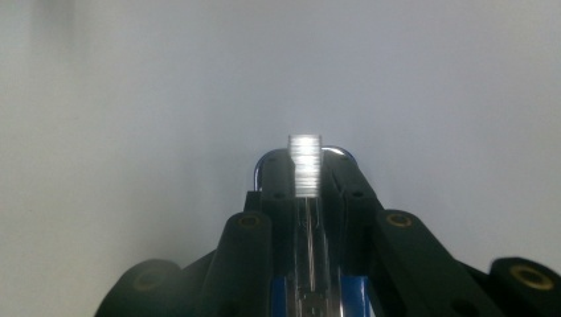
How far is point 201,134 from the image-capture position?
17.6 cm

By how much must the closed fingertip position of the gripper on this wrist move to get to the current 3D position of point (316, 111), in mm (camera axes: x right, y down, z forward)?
(13, -34, 58)

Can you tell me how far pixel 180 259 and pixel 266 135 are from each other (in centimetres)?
8.5

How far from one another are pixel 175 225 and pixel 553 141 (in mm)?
209

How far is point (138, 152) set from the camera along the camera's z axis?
0.179 metres

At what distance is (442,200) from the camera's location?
14.9 centimetres

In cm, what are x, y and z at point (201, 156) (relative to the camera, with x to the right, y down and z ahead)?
(-4.7, -0.1, 17.3)

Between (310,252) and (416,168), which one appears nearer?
(310,252)

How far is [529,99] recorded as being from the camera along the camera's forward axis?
15.7cm

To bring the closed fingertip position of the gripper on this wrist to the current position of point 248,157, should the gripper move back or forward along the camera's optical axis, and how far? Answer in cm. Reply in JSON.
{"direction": "forward", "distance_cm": 5.6}

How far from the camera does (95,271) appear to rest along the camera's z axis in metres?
0.163

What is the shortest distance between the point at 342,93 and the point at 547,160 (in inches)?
4.38

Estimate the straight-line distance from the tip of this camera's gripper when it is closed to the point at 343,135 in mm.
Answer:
63

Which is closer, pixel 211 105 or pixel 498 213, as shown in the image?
pixel 498 213

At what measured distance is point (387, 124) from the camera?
163mm

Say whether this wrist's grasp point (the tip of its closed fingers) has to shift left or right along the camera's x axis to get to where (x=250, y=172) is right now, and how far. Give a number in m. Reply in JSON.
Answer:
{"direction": "left", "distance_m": 0.026}

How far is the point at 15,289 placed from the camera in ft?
0.544

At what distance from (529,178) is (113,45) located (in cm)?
26.8

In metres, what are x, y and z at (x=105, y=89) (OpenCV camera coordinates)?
(-0.118, -0.047, 0.194)

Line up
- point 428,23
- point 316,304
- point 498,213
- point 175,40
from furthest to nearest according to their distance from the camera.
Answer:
point 175,40 > point 428,23 > point 498,213 > point 316,304

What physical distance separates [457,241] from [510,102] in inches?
3.28

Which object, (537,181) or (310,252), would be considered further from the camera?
(537,181)

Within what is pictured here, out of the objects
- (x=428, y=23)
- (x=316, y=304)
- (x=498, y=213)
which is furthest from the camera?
(x=428, y=23)

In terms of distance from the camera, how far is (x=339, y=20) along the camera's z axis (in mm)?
185

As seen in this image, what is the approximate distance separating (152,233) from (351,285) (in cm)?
11.7

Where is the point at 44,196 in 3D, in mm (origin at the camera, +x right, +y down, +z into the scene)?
(-148, 24, 179)

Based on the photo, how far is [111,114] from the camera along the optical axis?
0.188 m
